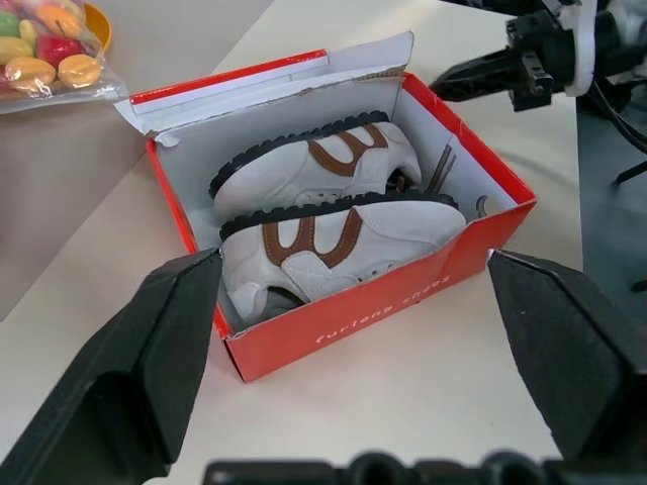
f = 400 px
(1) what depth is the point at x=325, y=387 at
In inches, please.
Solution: 9.2 in
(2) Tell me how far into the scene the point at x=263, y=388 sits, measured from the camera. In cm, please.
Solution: 23.1 cm
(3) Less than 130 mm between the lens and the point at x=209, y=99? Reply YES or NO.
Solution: NO
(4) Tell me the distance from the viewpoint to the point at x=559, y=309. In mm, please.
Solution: 73 mm
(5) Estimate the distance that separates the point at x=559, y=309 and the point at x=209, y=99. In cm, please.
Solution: 27.6 cm
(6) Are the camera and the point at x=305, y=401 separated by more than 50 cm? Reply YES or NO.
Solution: NO
